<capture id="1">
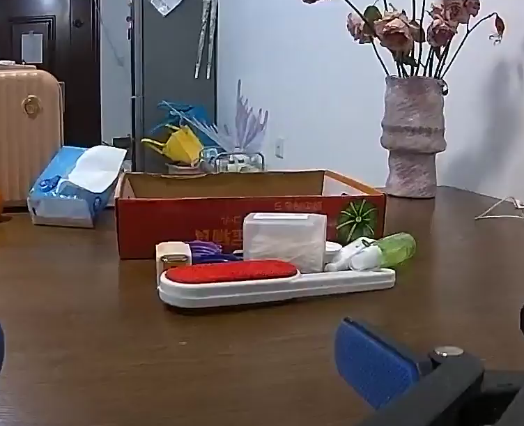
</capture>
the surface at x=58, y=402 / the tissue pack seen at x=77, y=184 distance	442 mm
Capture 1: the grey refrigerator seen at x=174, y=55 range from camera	3335 mm
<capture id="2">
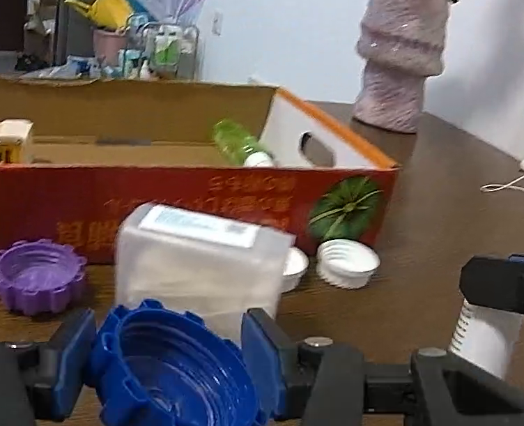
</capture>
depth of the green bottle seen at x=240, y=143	501 mm
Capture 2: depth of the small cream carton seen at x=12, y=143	383 mm
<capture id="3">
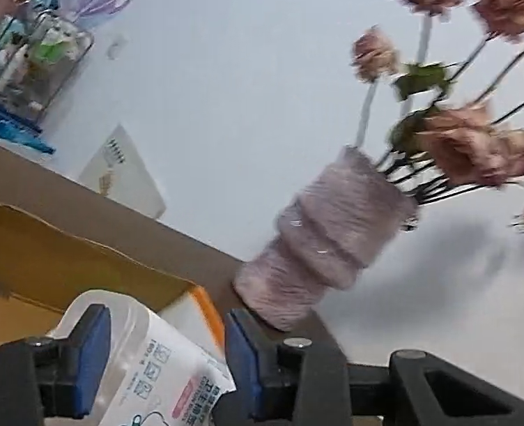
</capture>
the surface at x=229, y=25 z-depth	1368 mm
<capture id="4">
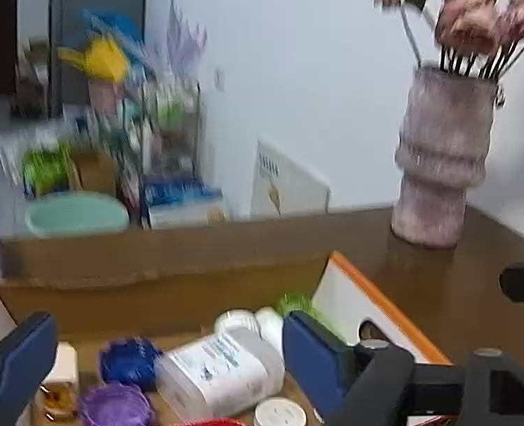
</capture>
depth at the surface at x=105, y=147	2503 mm
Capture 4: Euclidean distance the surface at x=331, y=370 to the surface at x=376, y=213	722 mm
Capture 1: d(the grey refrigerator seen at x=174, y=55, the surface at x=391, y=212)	2776 mm
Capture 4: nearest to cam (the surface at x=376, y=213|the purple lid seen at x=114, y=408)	the purple lid seen at x=114, y=408
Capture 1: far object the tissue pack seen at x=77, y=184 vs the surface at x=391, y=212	the surface at x=391, y=212
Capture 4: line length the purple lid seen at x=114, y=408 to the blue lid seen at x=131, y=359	51 mm
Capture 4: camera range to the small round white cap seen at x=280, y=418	381 mm
